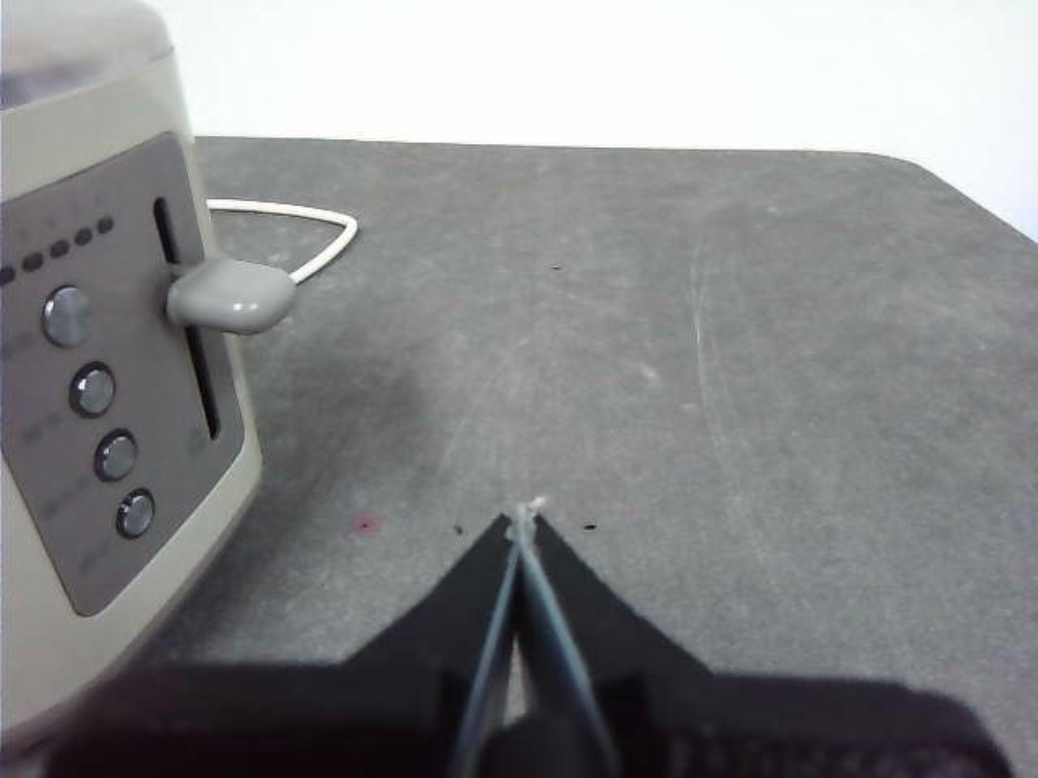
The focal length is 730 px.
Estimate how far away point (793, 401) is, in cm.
37.7
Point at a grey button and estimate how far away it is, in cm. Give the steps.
Location: (135, 514)
Opposite edges: (135, 491), (135, 537)
Apparent span = 537 - 491 = 46 px
Actual span ≈ 1.3 cm
Depth = focal length · actual span / apparent span = 730 · 1.3 / 46 = 20.6 cm
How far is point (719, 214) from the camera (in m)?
0.592
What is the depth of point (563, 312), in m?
0.448
